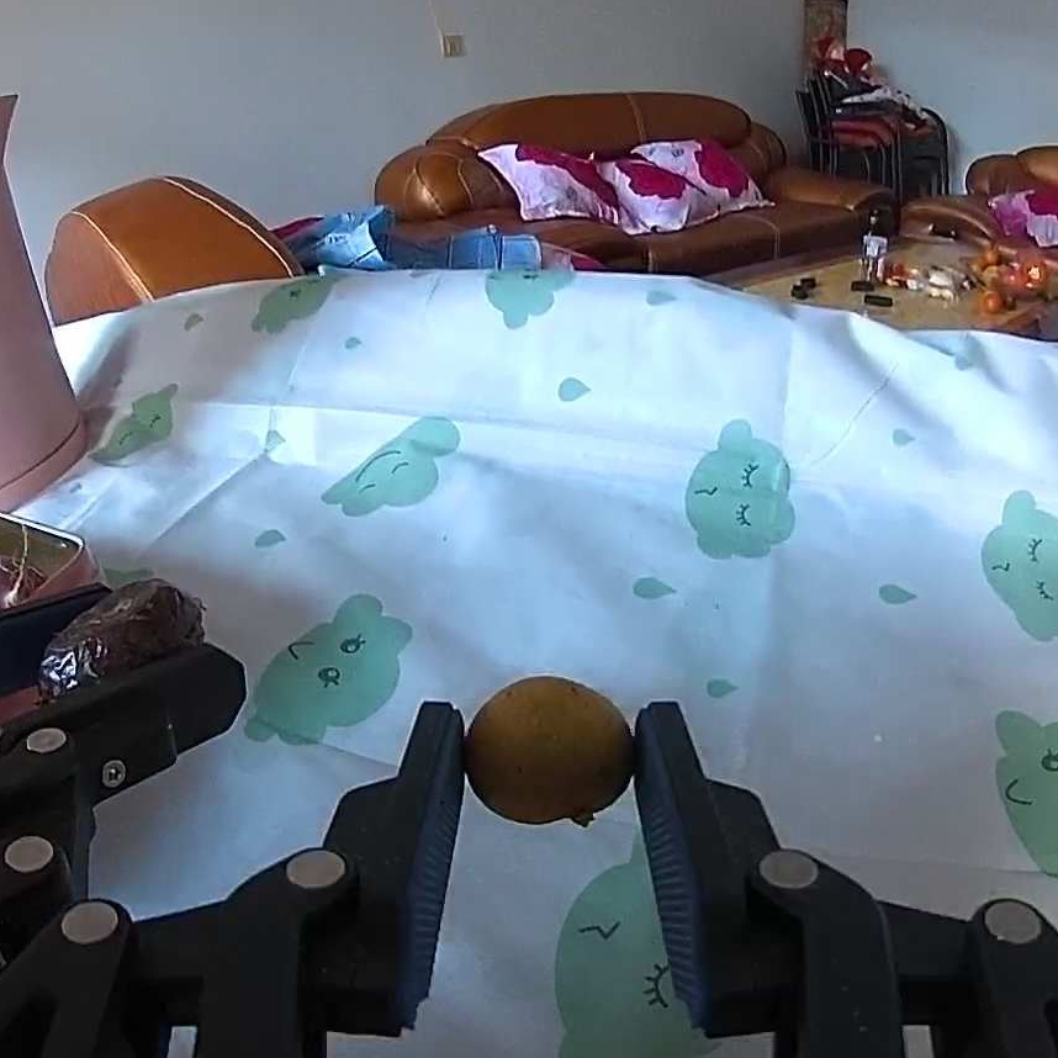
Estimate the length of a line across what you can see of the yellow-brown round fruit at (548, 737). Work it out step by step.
True size ≈ 2.4 cm
Edge pixels: (548, 676), (548, 821)
Apparent size = 821 - 676 = 145 px
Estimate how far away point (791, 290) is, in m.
1.603
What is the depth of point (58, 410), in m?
0.361
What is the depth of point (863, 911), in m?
0.066
